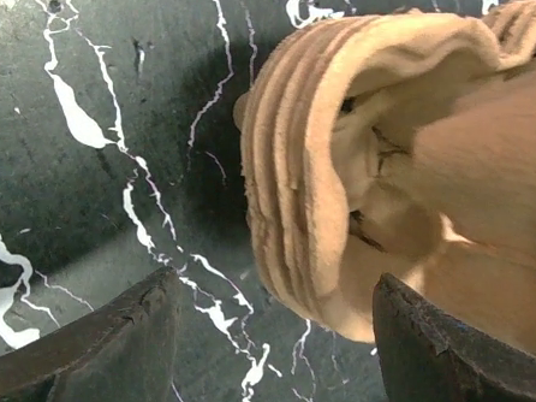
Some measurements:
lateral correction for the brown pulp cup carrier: right
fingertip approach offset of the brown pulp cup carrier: 0.077 metres
